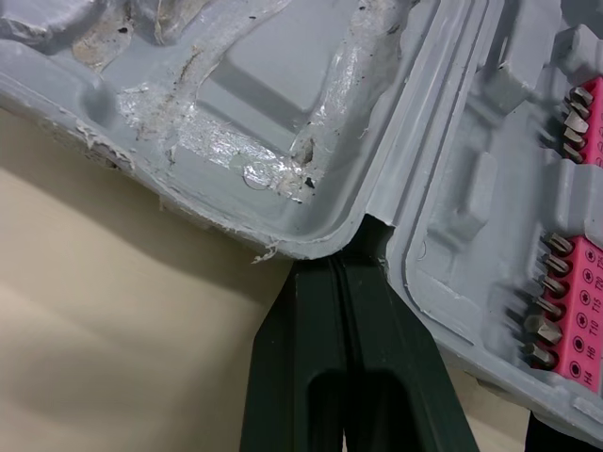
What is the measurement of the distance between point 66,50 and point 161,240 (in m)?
0.05

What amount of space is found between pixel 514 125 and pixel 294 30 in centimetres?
8.8

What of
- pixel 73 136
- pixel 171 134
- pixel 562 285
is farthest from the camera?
pixel 562 285

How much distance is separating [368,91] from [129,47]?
0.07 meters

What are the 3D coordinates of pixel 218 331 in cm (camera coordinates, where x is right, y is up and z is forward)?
(-2.0, -2.6, 9.0)

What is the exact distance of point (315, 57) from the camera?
0.11m

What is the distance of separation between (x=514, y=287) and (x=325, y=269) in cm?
7.3

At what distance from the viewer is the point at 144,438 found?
3.14 inches

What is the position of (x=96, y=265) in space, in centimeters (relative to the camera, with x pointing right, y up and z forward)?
(-4.7, -0.9, 8.5)

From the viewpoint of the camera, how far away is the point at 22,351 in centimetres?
7.6

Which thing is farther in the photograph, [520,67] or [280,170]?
[520,67]

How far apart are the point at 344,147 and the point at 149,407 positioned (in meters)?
0.08

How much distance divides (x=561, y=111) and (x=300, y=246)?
0.14m

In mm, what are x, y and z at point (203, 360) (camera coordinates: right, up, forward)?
(-23, -32, 87)

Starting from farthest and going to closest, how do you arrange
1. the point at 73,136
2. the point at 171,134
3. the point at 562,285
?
the point at 562,285 → the point at 171,134 → the point at 73,136

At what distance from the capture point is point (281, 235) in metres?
0.07

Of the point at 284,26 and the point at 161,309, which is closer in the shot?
the point at 161,309

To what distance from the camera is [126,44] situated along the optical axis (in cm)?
9.0

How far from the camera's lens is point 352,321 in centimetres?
6.5

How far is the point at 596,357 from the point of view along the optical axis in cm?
10.7

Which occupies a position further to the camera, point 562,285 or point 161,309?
point 562,285

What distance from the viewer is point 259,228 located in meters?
0.07

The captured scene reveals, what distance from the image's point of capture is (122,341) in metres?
0.08
